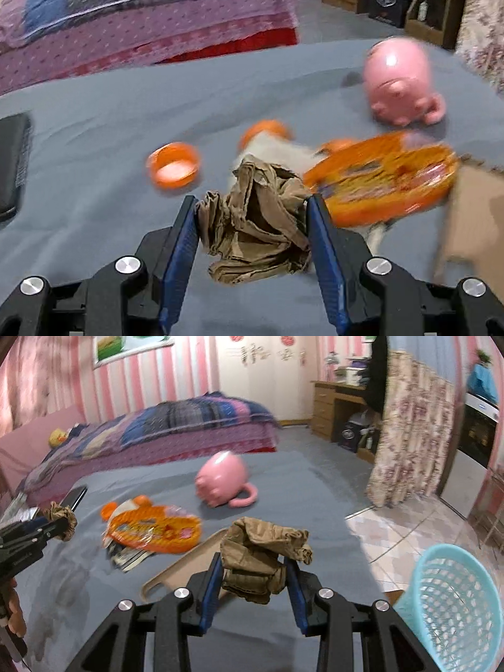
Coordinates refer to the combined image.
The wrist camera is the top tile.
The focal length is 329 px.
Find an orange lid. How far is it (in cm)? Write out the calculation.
Location: (174, 165)
Edge pixels: (149, 176), (200, 159)
Span in the image = sqrt((200 - 149)**2 + (176 - 159)**2) = 54 px
Real span ~ 4.6 cm
Depth = focal length * real span / span in the image = 329 * 4.6 / 54 = 28.0 cm
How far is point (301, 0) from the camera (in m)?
2.54
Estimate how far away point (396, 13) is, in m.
2.02
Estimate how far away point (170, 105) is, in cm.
34.6
